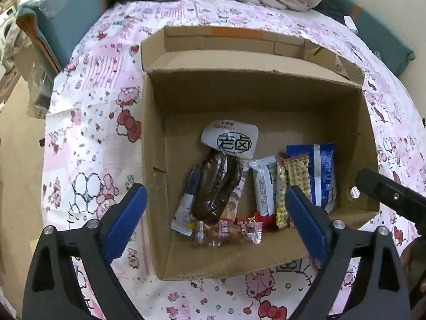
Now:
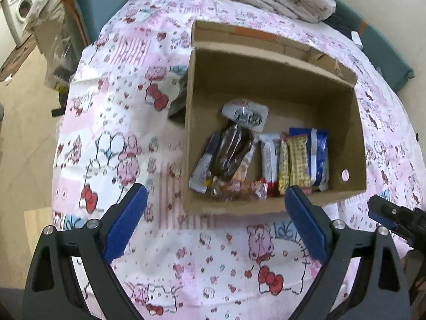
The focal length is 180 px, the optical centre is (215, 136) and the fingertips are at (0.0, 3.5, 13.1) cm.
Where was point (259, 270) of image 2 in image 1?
[259, 306]
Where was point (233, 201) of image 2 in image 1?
[222, 246]
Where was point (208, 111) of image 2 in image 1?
[186, 139]
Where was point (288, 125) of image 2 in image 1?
[284, 143]
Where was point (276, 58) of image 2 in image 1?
[260, 65]
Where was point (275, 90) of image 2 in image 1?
[266, 102]
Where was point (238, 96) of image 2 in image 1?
[220, 116]
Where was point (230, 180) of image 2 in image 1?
[217, 222]
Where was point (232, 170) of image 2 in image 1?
[219, 210]
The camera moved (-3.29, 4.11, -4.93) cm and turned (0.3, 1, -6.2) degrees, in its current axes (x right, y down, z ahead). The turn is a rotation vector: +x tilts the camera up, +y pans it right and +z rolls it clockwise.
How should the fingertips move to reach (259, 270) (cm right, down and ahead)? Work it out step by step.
Match in image 1: (259, 306)
Lens distortion: too large to triangulate
Depth by eye ≈ 20.8 cm
Right of the camera ≈ 6.5 cm
Down from the camera ≈ 20.0 cm
From the fingertips = (right, down, depth) - fingertips = (6.5, 20.0, 20.8) - (0.0, 3.5, 13.1) = (6.5, 16.5, 7.7) cm
Between the fingers? no
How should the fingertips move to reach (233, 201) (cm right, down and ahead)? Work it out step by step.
Match in image 1: (222, 246)
Lens distortion: too large to triangulate
Depth by eye ≈ 22.3 cm
Right of the camera ≈ 2.3 cm
Down from the camera ≈ 8.4 cm
From the fingertips = (right, down, depth) - fingertips = (2.3, 8.4, 22.3) - (0.0, 3.5, 13.1) = (2.3, 4.9, 9.2) cm
Between the fingers? no
